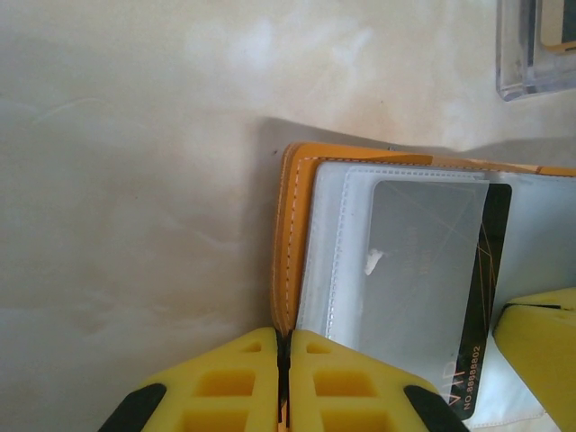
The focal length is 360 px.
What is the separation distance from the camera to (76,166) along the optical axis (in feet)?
0.232

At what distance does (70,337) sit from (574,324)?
0.130 metres

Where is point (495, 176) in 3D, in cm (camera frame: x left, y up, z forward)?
(-6.6, 1.3, 10.9)

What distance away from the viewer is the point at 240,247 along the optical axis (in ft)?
0.298

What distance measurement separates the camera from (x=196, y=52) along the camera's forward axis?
7.7 centimetres

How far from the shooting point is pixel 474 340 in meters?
0.120

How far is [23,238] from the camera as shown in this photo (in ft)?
0.225

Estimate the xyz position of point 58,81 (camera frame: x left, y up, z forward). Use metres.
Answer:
(0.043, 0.026, 0.067)

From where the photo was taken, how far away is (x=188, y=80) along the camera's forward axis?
78mm

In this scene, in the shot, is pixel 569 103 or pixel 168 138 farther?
pixel 569 103

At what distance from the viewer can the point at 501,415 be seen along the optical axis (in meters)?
0.137

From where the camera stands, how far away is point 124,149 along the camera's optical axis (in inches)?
2.92

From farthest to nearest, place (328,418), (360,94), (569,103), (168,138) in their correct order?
(569,103) > (360,94) > (168,138) > (328,418)

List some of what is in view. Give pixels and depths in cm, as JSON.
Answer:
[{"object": "card holder", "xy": [290, 234], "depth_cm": 8.7}, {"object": "desk", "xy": [135, 180], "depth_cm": 7.6}]

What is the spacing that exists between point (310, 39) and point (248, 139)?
0.101 feet

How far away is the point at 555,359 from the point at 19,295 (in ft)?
0.449

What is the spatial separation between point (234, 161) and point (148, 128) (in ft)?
0.068

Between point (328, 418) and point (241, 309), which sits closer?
point (328, 418)
